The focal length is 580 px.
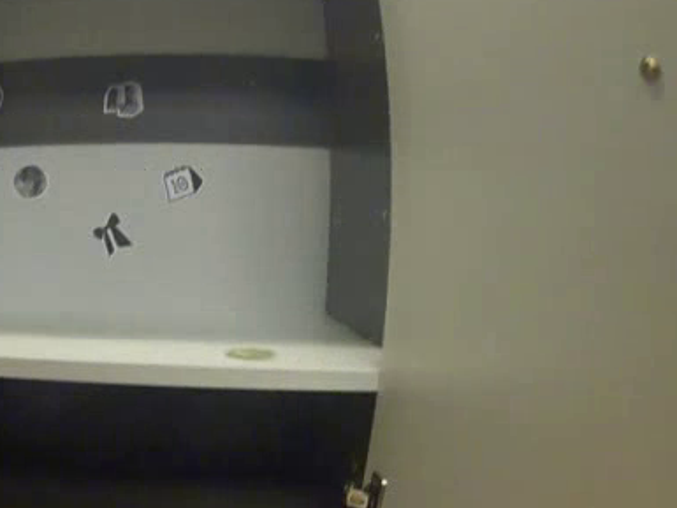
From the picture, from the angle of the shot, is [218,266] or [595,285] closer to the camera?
[595,285]

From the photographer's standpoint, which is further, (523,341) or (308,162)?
(308,162)

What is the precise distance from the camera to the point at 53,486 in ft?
1.550

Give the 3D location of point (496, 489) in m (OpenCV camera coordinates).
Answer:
(0.078, 0.111, 0.225)

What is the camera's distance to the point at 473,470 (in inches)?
9.71

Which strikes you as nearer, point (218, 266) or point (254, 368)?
point (254, 368)

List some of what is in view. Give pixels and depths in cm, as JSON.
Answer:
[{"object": "tall white two-door shoe cabinet", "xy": [92, 352], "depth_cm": 36.2}]

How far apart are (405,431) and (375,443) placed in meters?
0.049

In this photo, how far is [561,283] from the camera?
0.690ft

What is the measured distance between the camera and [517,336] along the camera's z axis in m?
0.236

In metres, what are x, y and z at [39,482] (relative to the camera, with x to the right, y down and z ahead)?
(-0.297, 0.267, 0.471)

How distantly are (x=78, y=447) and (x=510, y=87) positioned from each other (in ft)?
1.950

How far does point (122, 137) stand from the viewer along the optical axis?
22.28 inches

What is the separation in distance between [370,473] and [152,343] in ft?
0.661

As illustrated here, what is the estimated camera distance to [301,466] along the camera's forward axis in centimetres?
62.9

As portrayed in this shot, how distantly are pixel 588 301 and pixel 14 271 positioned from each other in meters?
0.561

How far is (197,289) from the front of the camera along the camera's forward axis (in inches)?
23.39

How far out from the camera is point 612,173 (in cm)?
18.3
